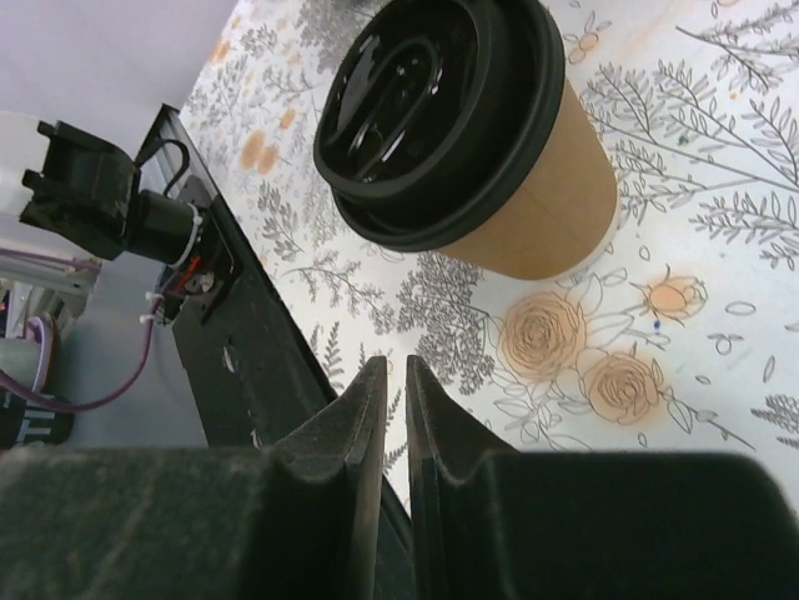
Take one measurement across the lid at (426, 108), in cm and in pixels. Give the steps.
Real span ≈ 7.7 cm
Endpoints: (323, 176), (553, 26)
Apparent span = √((553 - 323)² + (176 - 26)²) = 275 px
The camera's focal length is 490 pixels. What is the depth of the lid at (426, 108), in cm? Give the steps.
Depth = focal length × real span / apparent span = 490 × 7.7 / 275 = 13.7 cm
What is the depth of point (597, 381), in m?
0.19
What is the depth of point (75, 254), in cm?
73.4
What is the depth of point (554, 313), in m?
0.21
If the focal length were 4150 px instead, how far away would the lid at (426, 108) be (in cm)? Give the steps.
Depth = focal length × real span / apparent span = 4150 × 7.7 / 275 = 116.2 cm
